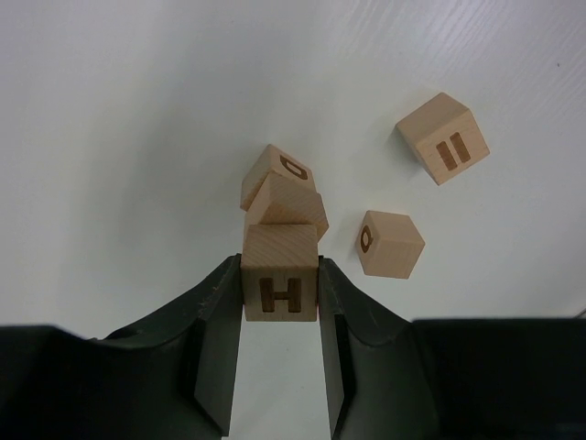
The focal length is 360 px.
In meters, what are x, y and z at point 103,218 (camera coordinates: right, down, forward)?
(-0.118, -0.001, 0.217)

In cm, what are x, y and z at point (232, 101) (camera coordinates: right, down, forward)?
(-3.3, -6.1, 18.4)

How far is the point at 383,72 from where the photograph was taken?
0.595ft

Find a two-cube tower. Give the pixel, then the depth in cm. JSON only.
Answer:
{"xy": [286, 203], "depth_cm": 15.6}

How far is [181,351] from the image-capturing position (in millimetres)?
68

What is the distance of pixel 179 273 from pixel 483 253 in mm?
215

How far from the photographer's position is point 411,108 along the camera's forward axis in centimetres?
19.3

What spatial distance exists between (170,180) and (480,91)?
17.7 cm

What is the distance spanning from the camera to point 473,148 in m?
0.177

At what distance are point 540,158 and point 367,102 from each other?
0.382 ft

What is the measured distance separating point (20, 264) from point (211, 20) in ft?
0.647

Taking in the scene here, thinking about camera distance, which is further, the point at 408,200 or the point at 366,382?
the point at 408,200

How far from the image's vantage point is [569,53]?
0.182 m

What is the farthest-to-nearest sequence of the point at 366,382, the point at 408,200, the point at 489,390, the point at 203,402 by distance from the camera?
the point at 408,200 > the point at 203,402 > the point at 366,382 > the point at 489,390

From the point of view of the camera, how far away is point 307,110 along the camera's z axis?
0.621 feet

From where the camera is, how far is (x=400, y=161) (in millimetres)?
210

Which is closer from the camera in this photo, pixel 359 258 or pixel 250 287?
pixel 250 287

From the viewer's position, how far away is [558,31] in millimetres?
176
